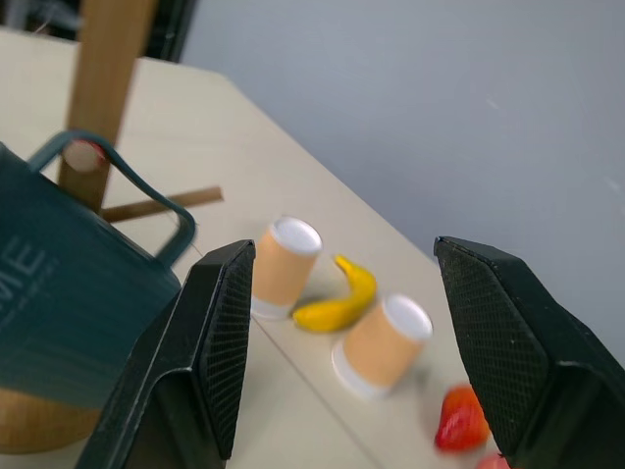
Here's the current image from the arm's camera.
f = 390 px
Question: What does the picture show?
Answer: A gripper's two black fingers are over a pale table with a dark teal mug hanging on a wooden stand, two white and tan cups, a yellow banana and some red objects.

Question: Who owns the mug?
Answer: The photo can't tell me who owns it.

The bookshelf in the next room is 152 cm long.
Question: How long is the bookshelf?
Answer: 152 cm

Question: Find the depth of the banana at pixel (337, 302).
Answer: 0.400 meters

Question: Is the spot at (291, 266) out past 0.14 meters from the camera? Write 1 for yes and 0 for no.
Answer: 1

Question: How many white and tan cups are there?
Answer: Two cups

